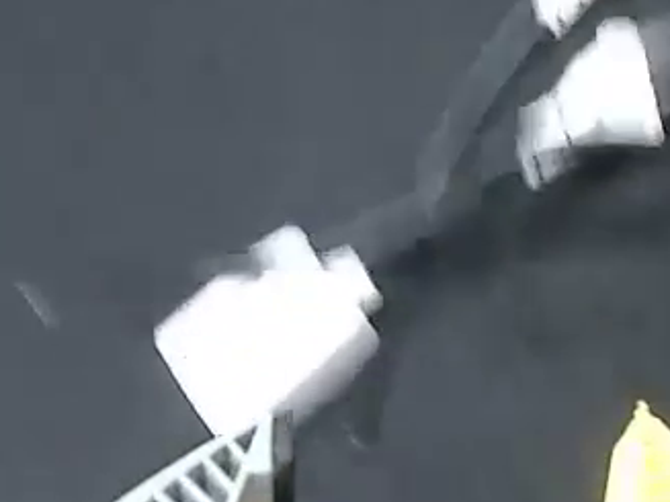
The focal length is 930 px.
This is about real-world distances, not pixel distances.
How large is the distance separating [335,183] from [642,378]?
9.7 centimetres

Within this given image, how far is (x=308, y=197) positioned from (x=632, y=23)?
9.8 cm

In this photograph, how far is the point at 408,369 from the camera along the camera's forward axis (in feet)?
0.776

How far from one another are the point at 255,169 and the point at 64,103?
0.234ft

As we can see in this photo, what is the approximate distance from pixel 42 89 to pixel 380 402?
0.153 m

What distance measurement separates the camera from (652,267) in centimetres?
22.9

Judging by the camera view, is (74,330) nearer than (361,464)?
No

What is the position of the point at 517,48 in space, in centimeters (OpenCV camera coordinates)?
(5.0, -5.6, 25.9)

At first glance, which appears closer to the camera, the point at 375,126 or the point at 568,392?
the point at 568,392

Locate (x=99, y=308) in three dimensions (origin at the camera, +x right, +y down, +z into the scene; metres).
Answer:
(-0.068, 0.017, 0.267)

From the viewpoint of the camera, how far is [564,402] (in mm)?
224

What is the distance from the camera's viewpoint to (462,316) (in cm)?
23.8

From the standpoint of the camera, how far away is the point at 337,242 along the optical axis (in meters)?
0.254

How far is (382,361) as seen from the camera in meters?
0.239

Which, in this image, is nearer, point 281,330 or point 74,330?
point 281,330

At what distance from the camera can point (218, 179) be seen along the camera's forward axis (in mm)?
271

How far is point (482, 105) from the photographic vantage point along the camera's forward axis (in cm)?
25.6

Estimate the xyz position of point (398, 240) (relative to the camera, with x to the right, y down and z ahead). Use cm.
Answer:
(1.7, -0.3, 24.9)

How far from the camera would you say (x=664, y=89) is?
0.799ft

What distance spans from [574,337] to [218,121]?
122 mm

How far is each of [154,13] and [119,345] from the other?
0.355 feet
